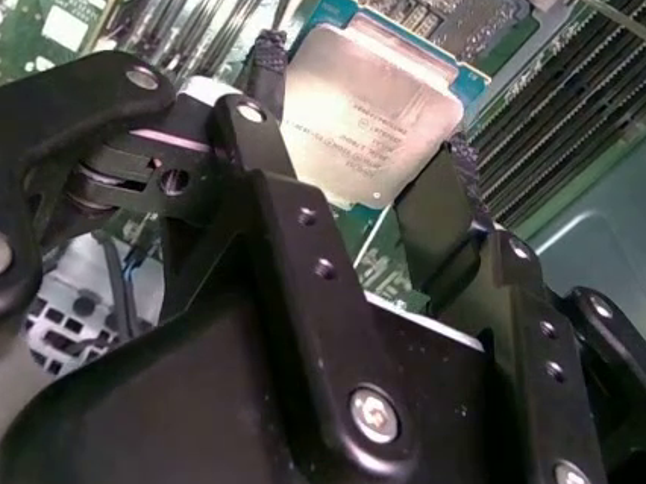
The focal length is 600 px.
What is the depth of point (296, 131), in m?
0.15
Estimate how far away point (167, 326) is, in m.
0.07
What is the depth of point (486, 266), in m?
0.12
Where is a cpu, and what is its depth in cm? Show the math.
Location: (385, 131)
Endpoints: (287, 67), (432, 152)
Apparent size = √((432 - 287)² + (152 - 67)²) = 168 px
True size ≈ 4.2 cm
Depth = focal length · true size / apparent size = 600 · 4.2 / 168 = 15.0 cm
